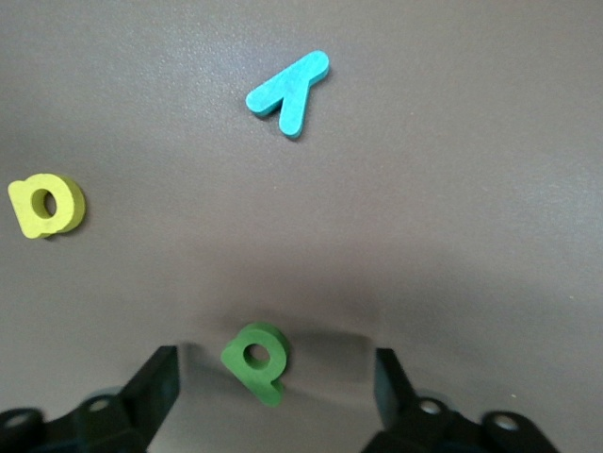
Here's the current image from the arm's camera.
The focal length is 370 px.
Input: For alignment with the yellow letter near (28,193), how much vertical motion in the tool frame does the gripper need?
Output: Looks like 3.0 inches up.
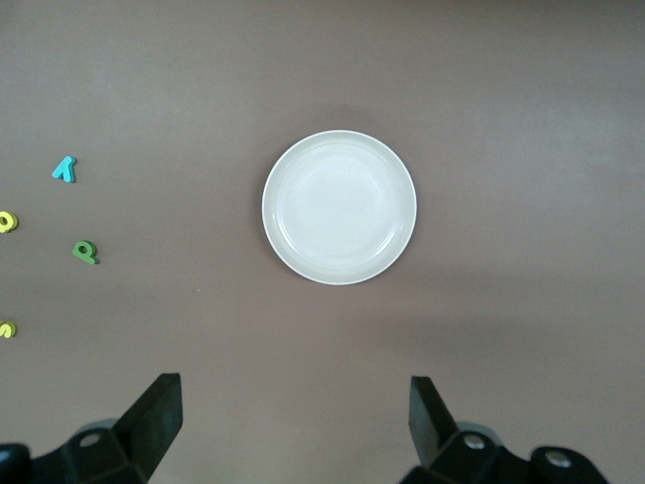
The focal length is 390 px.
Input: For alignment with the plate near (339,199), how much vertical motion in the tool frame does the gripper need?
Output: Looks like 3.0 inches up.
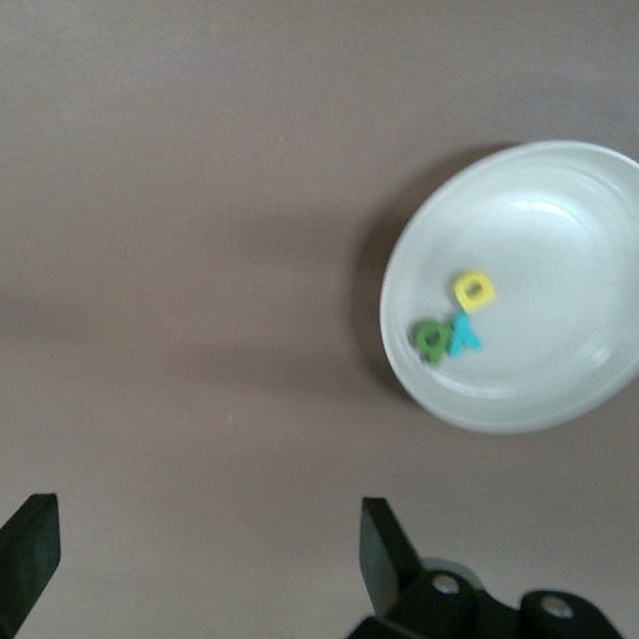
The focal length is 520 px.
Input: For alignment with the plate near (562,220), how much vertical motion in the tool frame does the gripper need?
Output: Looks like 4.2 inches up.
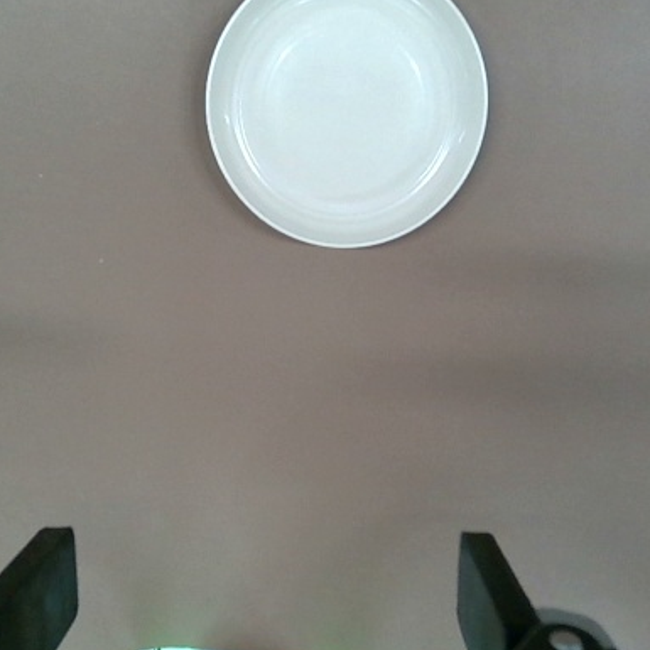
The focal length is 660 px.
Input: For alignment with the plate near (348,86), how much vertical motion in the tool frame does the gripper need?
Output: Looks like 7.2 inches up.
